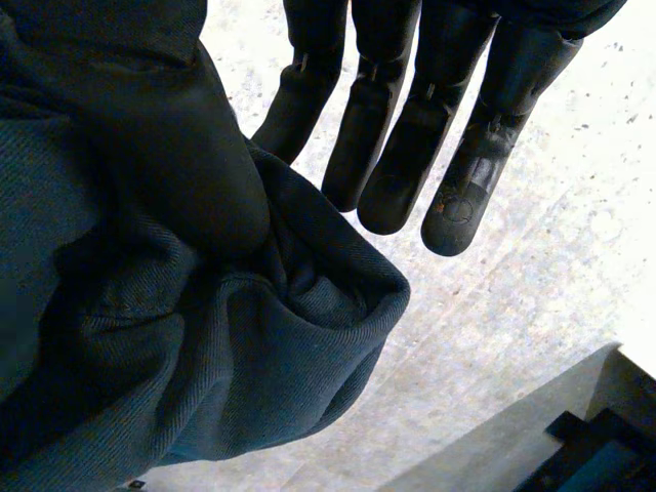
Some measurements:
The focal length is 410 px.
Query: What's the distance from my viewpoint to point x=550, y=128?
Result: Its depth is about 607 millimeters.
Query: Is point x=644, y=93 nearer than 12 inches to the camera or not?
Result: no
